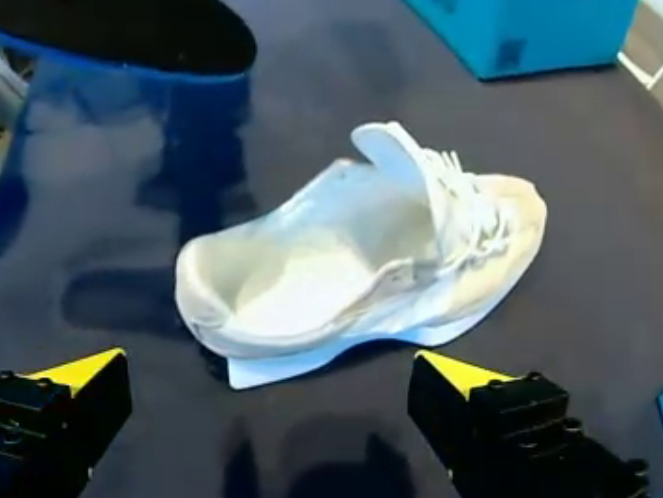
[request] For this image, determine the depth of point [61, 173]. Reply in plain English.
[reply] In camera coordinates, point [61, 173] has a depth of 38.2 cm.
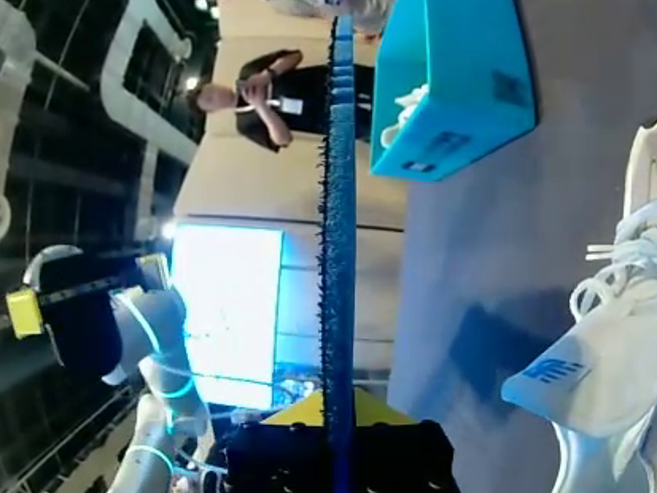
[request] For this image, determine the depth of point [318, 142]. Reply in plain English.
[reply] In camera coordinates, point [318, 142] has a depth of 212.7 cm.
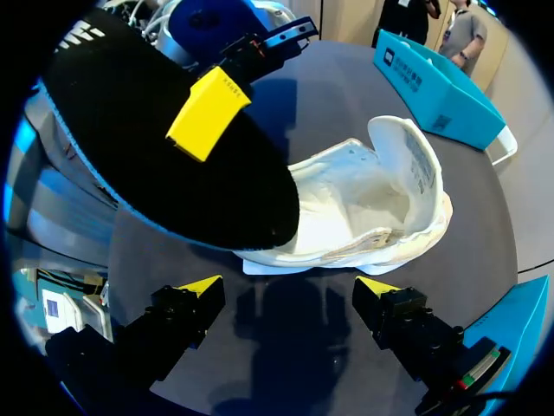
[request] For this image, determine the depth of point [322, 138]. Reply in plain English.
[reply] In camera coordinates, point [322, 138] has a depth of 27.7 cm.
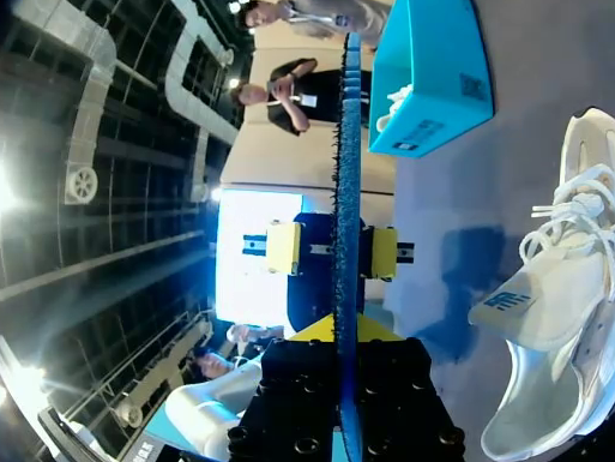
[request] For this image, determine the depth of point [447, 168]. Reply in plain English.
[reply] In camera coordinates, point [447, 168] has a depth of 44.7 cm.
